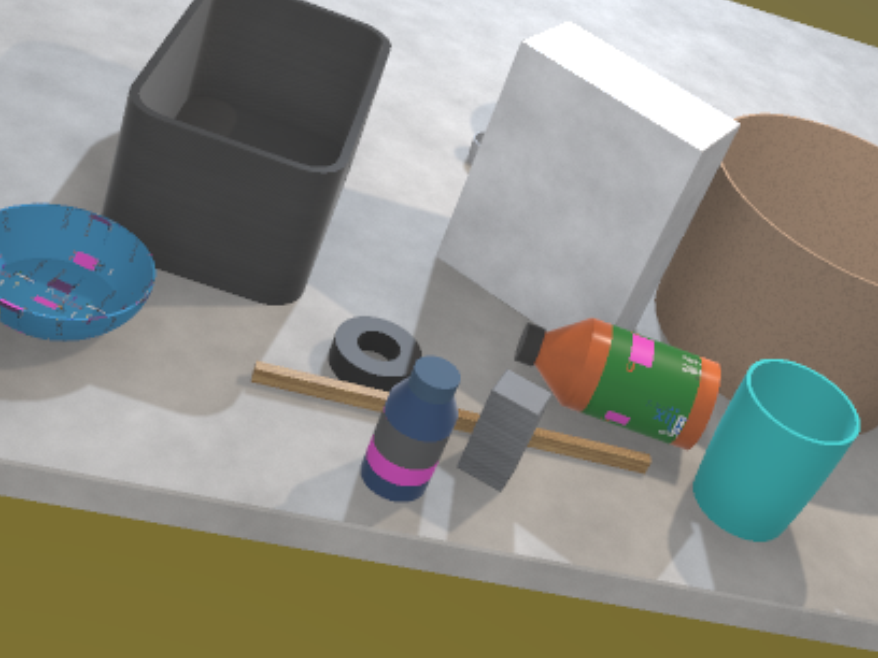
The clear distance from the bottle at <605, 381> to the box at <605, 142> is 19 mm.
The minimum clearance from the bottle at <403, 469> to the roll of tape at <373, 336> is 53 mm.
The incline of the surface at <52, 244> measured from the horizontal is 51°.
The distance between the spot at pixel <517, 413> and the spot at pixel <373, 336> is 148 mm.
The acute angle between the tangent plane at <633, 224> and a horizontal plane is 90°.
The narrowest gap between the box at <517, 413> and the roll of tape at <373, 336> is 63 mm.
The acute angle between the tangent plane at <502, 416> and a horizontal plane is 90°.
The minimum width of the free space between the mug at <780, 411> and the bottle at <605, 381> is 7 mm.
